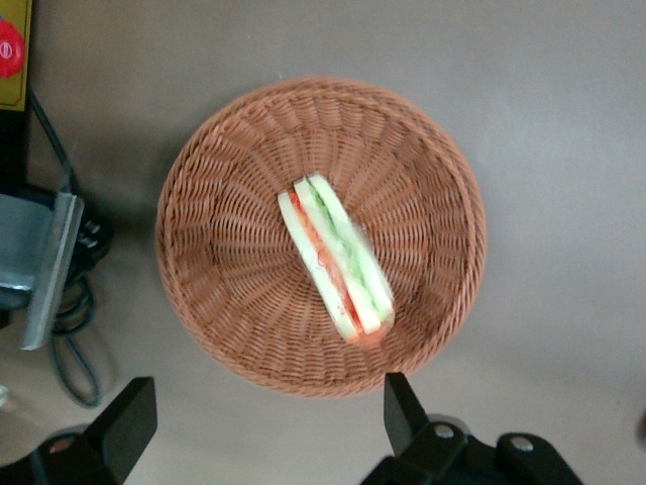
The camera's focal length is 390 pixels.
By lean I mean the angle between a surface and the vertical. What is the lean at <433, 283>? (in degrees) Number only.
28
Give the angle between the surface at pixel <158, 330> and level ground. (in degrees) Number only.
0
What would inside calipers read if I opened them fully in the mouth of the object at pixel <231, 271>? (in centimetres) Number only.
27.2
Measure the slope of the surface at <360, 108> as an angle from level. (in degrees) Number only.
63
